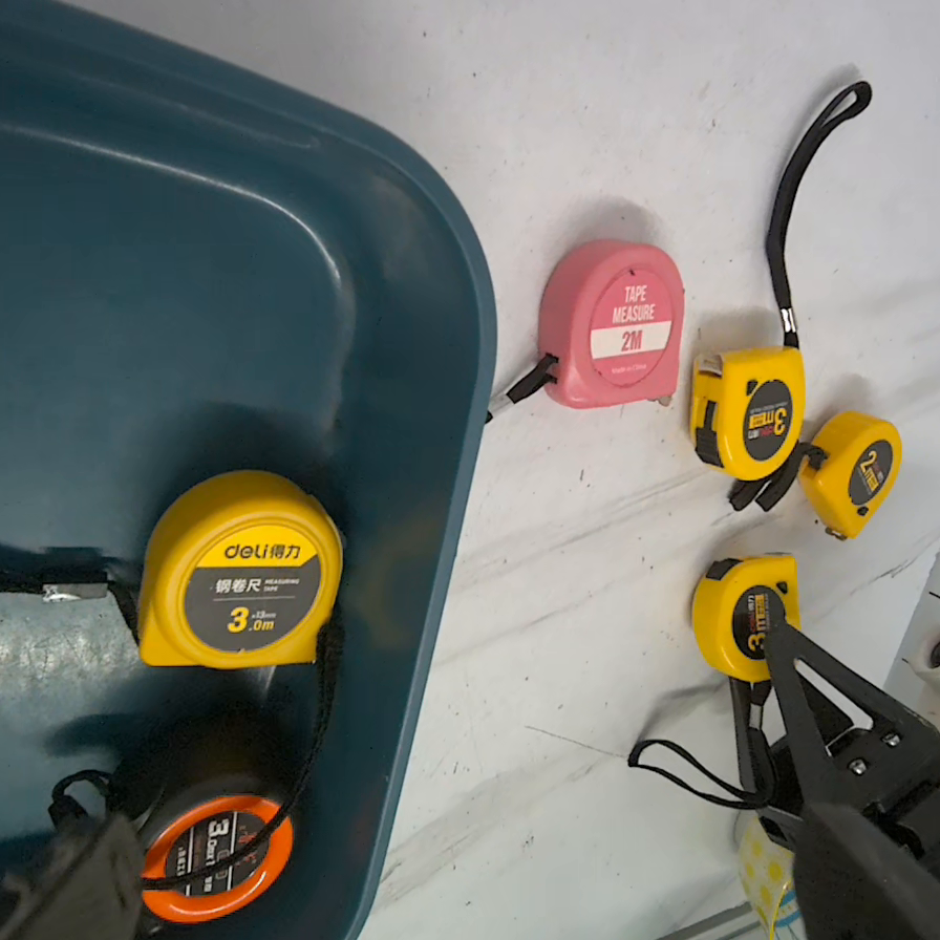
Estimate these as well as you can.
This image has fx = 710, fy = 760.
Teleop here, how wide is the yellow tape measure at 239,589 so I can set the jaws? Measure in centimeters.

5.6 cm.

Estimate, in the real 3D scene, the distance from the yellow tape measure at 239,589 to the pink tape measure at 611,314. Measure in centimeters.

15.6 cm.

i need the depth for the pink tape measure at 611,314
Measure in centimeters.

25.7 cm.

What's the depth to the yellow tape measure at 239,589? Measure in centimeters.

20.1 cm.

